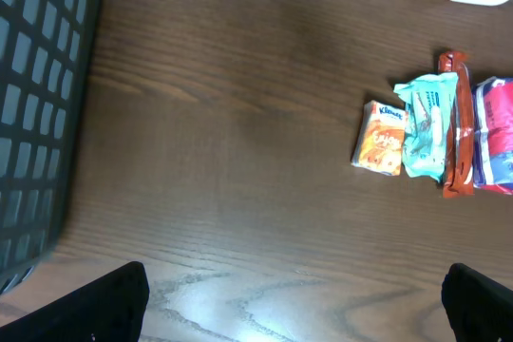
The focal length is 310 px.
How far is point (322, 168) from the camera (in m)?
0.356
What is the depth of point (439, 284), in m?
0.368
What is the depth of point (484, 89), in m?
0.344
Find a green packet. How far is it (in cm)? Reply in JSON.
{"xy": [427, 94], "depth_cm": 33.6}
